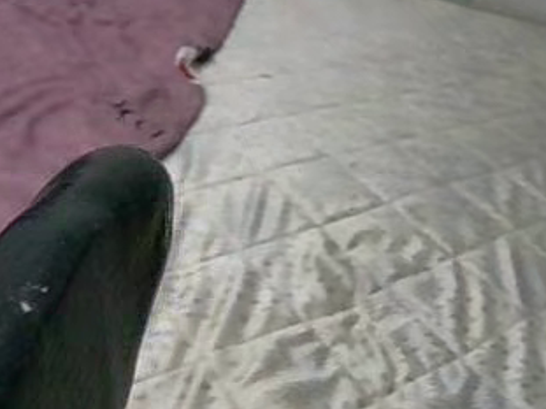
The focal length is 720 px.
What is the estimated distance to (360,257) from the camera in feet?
2.197

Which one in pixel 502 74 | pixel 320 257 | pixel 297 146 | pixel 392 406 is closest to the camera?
pixel 392 406

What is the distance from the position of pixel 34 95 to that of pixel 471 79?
1.968ft

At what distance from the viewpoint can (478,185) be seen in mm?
801

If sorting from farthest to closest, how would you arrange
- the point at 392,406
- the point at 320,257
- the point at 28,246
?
the point at 320,257
the point at 392,406
the point at 28,246

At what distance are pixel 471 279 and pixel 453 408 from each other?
15.5 centimetres

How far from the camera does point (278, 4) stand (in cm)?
111.5

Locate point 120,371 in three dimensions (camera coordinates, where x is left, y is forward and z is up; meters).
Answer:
(0.018, 0.089, -0.020)

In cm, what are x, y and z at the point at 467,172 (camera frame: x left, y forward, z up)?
(-22.6, 81.7, 3.6)

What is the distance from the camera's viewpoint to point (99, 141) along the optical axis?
709 millimetres

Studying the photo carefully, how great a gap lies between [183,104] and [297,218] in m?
0.206

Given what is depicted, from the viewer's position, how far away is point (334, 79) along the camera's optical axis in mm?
942

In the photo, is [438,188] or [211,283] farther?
[438,188]

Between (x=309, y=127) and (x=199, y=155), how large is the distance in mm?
149

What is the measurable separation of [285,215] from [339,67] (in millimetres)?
348

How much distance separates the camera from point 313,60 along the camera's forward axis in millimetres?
980

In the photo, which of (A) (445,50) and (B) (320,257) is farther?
(A) (445,50)

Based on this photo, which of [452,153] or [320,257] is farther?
[452,153]

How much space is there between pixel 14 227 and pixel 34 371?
0.019m

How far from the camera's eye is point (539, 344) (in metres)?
0.612

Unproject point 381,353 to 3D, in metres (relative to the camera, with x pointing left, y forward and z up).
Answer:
(-0.087, 0.579, -0.119)

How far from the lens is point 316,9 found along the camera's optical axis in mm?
1131

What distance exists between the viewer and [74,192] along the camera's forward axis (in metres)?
0.085
